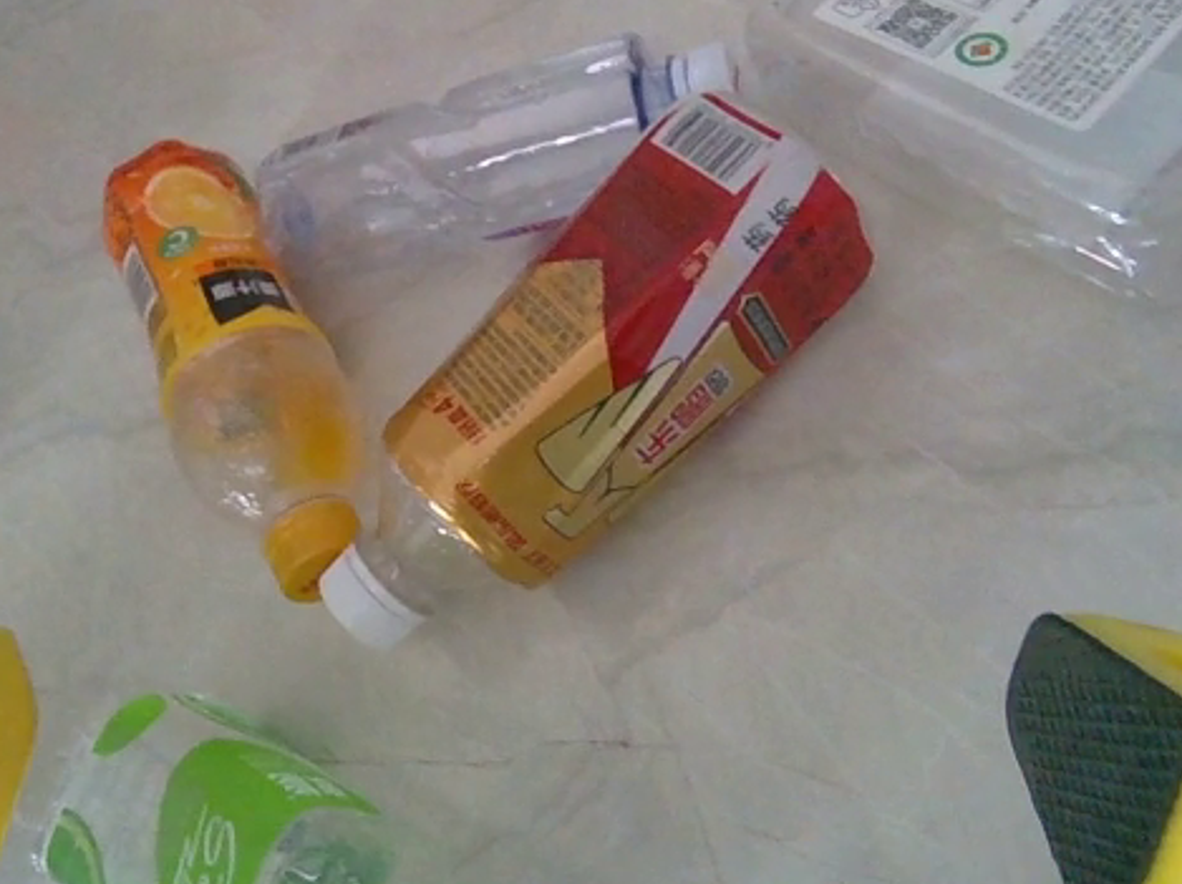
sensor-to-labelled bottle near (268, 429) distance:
31.9 centimeters
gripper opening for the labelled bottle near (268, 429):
5.8 centimeters
